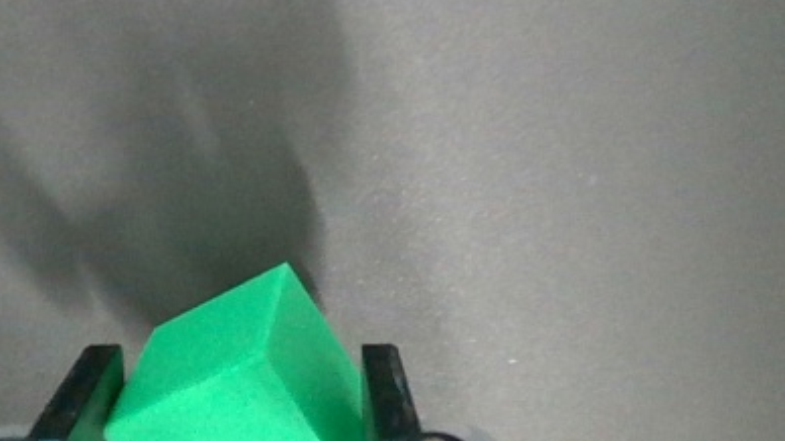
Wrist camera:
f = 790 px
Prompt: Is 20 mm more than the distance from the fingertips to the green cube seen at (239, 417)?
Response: nope

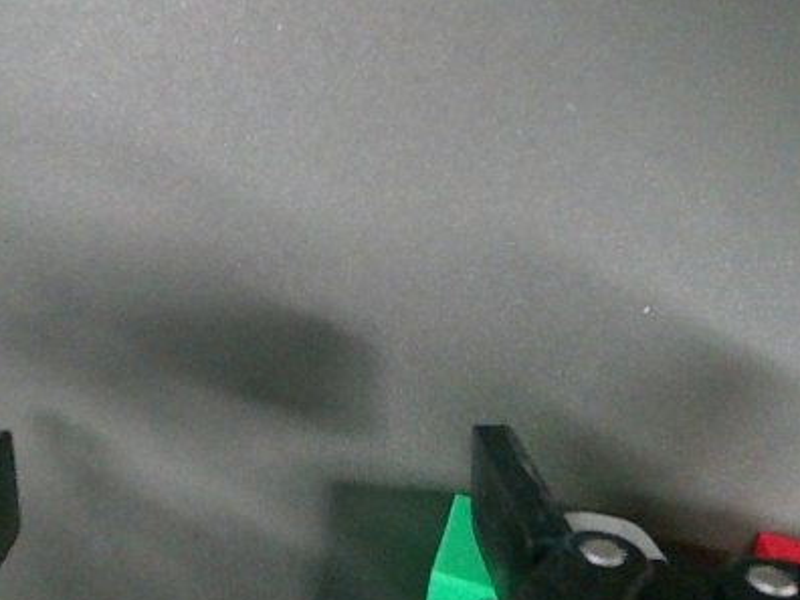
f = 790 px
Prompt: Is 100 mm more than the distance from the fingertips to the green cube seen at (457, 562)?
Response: yep

